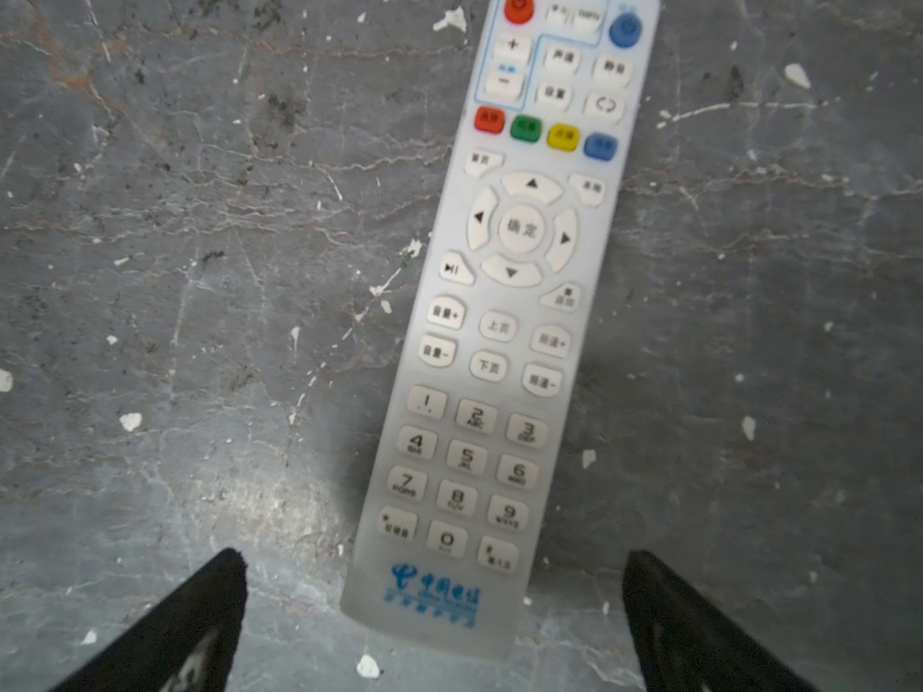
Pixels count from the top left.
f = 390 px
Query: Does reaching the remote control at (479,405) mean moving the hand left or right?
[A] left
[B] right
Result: B
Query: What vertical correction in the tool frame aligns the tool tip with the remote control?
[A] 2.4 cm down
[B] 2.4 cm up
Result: B
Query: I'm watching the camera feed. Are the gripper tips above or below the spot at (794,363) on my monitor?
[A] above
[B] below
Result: B
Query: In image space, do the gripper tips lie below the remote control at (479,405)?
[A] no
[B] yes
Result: B
